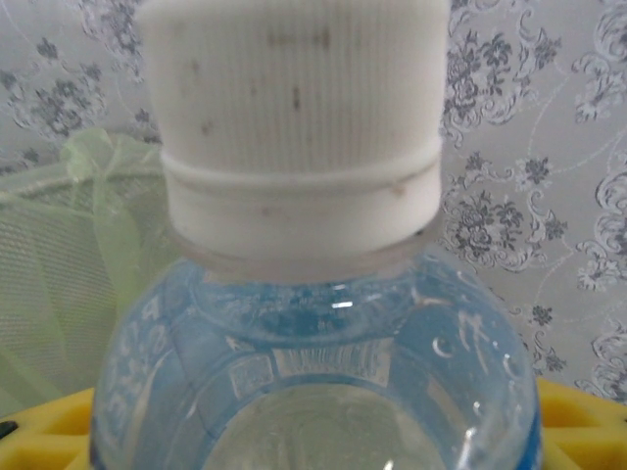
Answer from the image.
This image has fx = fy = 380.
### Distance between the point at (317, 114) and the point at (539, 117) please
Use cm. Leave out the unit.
15.6

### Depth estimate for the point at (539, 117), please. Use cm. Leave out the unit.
18.7

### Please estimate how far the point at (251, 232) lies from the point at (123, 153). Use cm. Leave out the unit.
13.7

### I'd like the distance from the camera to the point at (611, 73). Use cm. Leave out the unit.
16.0

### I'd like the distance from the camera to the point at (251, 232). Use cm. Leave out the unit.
9.2

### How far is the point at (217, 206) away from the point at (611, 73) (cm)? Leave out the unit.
17.5

